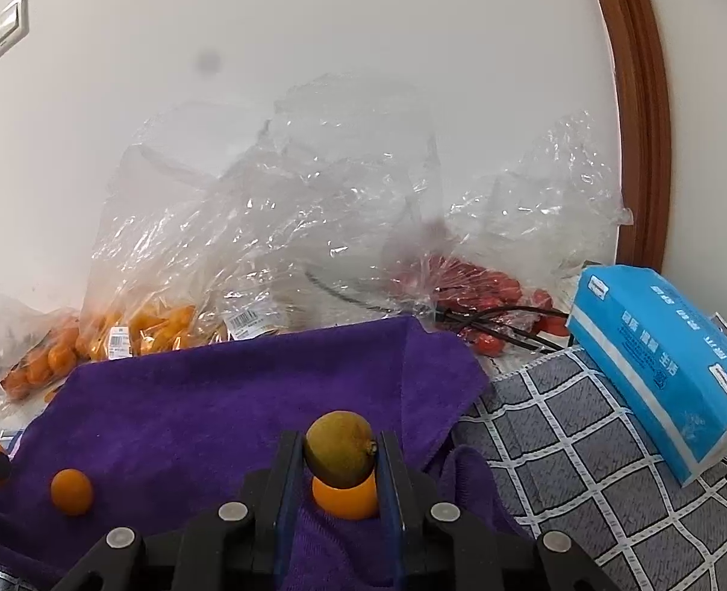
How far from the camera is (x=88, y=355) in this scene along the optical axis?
0.36m

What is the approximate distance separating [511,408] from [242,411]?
190 millimetres

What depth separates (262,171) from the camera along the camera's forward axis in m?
0.26

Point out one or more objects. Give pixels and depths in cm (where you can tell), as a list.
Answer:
- orange fruit [346,497]: 16.0 cm
- blue tissue pack [670,360]
- checked cloth [633,529]: 12.1 cm

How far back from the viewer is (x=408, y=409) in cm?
21.5

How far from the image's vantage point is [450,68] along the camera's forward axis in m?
0.35

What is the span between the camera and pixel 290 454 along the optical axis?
0.09 meters

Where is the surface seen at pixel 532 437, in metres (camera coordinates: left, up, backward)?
(-0.105, -0.083, -0.199)

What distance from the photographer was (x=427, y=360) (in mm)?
233

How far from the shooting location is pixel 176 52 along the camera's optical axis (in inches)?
12.09

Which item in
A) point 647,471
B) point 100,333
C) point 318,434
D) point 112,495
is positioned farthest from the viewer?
point 100,333

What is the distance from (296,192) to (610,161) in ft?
1.36

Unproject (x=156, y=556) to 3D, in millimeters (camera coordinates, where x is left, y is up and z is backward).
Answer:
(42, -52, -53)

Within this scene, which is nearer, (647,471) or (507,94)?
(647,471)

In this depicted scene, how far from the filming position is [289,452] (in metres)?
0.10

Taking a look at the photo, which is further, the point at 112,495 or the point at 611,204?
the point at 611,204

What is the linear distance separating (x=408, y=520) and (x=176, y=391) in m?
0.27
